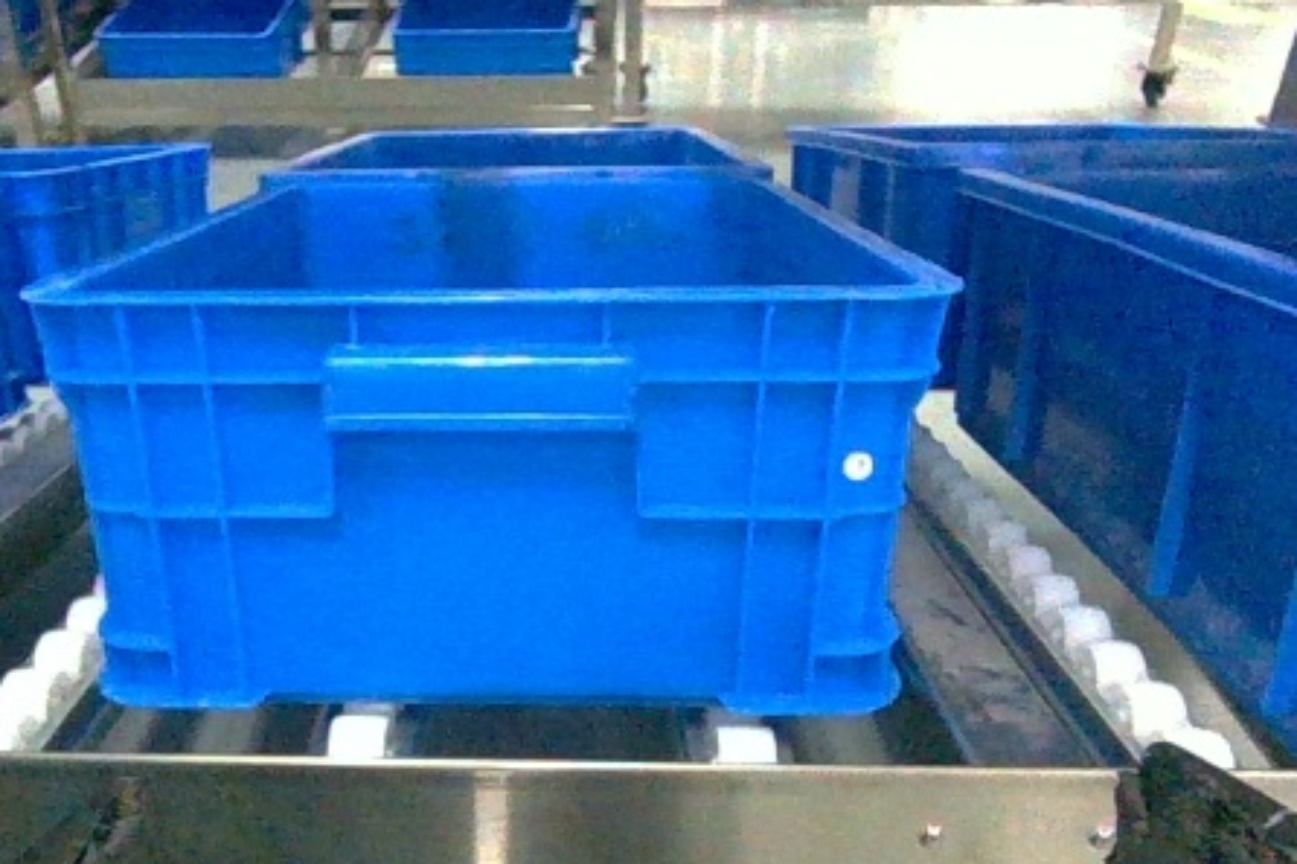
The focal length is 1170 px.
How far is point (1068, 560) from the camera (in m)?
0.67
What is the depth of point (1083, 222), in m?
0.59
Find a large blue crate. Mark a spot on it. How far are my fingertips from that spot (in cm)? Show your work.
Where the fingertips would meet: pixel (611, 842), depth ≈ 10.1 cm
Large blue crate: pixel (565, 440), depth ≈ 39.9 cm
Ahead = object depth − fingertip depth = 39.9 − 10.1 = 29.8 cm
Right of the fingertips ≈ 1.1 cm
Down from the fingertips ≈ -7.0 cm
Straight-line distance = √(ahead² + right² + down²) = √(29.8² + 1.1² + (-7.0)²) = 30.6 cm
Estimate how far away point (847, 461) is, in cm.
40.1
